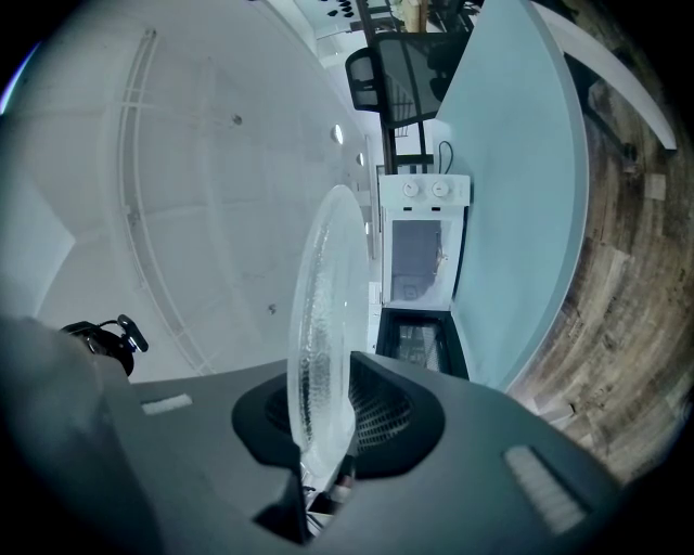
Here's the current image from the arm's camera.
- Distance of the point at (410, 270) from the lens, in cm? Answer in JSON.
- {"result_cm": 56.4}
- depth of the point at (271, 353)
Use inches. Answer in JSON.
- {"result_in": 121.5}
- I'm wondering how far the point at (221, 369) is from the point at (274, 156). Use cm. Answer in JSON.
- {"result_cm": 422.0}
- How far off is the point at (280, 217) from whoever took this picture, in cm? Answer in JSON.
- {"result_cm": 334.7}
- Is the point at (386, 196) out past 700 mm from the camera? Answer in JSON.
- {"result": false}
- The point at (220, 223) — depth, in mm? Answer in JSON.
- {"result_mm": 2275}
